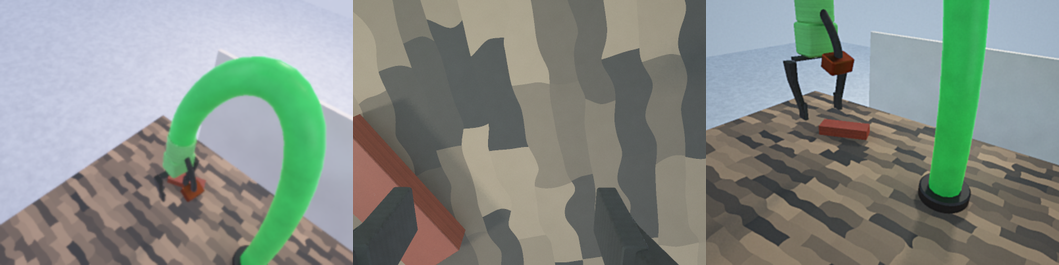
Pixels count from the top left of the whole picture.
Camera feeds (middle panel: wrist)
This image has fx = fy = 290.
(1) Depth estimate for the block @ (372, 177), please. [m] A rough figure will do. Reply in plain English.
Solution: The camera sees the block @ (372, 177) at a depth of 0.19 m.
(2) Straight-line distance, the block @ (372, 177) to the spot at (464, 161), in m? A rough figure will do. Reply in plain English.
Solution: A straight line from the block @ (372, 177) to the spot at (464, 161) would be 0.06 m long.
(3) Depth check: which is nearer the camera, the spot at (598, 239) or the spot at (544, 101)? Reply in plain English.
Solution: Of the spot at (598, 239) and the spot at (544, 101), the lower depth value goes to the spot at (598, 239).
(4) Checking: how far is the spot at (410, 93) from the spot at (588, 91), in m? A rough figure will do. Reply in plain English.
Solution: The straight-line distance between the spot at (410, 93) and the spot at (588, 91) is 0.12 m.
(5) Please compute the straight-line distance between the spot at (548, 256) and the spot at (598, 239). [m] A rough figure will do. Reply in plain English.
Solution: The estimated distance from the spot at (598, 239) to the spot at (548, 256) is 0.15 m.
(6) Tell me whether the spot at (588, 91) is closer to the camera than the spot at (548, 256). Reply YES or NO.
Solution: YES
